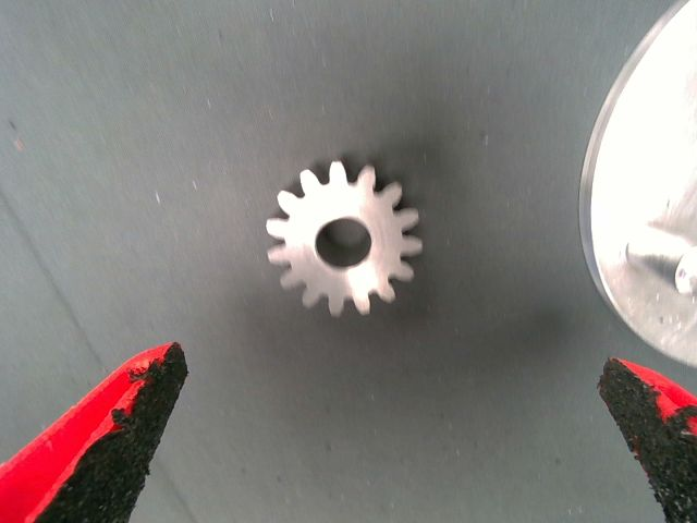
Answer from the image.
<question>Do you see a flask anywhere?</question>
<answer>nope</answer>
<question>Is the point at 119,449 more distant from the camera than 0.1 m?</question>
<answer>nope</answer>
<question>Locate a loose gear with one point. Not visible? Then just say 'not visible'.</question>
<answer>344,242</answer>
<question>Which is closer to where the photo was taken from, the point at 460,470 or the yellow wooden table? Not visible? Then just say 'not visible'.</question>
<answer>not visible</answer>
